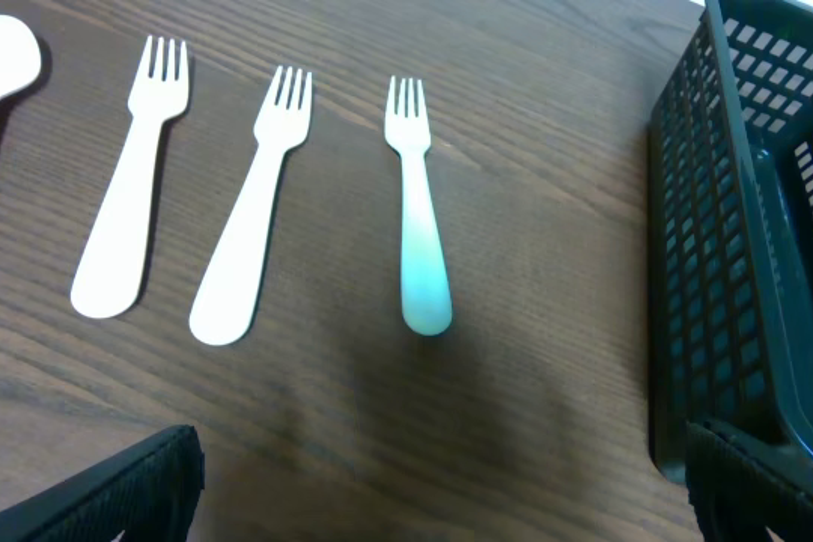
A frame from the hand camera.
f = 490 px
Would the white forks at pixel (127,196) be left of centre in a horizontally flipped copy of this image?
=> No
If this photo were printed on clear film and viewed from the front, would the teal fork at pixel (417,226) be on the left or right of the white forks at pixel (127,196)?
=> Right
